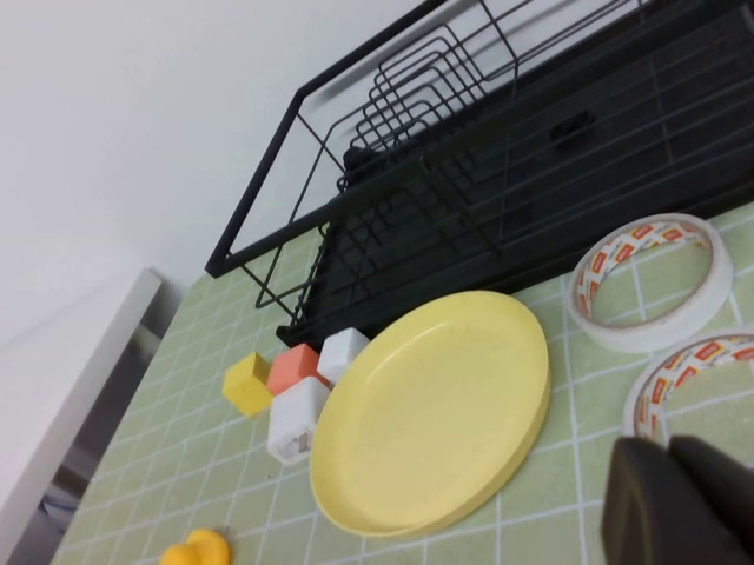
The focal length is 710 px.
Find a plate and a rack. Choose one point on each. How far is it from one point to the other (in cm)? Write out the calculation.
Plate: at (432, 417), depth ≈ 47.4 cm
Rack: at (580, 134), depth ≈ 57.1 cm
Difference in the image plane ≈ 24.3 cm
Depth difference = 57.1 - 47.4 = 9.7 cm
Total distance = sqrt(difference in the image plane^2 + depth difference^2) = sqrt(24.3^2 + 9.7^2) = 26.2 cm
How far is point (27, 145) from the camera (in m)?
0.897
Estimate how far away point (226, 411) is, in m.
0.645
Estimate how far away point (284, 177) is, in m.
0.874
